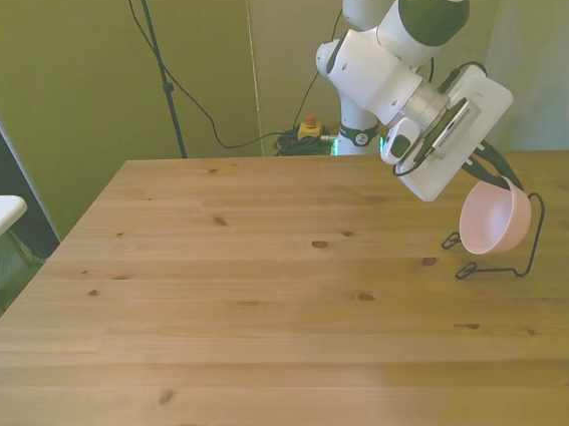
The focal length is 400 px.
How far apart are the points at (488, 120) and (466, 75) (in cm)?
7.2
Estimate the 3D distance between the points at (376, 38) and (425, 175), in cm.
22.1
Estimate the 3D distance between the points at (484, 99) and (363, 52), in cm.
18.5
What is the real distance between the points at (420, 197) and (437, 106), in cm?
13.3
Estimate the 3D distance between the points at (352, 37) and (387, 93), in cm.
9.4
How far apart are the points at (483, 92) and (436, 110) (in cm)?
7.9
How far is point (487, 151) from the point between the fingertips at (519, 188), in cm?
7.8
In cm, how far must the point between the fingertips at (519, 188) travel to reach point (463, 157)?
10.3
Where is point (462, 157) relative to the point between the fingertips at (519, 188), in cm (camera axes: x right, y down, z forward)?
-9.2, -4.5, -1.7
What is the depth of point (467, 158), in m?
0.58
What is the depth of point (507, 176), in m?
0.58
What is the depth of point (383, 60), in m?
0.55
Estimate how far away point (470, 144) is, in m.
0.57
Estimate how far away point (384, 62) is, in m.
0.55
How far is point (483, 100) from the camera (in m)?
0.57
